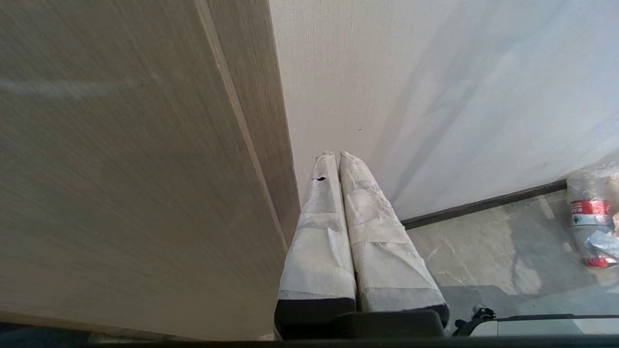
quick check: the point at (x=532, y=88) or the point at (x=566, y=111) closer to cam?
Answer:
point at (x=532, y=88)
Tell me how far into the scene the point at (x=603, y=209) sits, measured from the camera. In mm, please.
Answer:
709
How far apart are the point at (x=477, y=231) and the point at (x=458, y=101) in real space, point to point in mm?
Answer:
495
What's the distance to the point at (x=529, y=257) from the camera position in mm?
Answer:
741
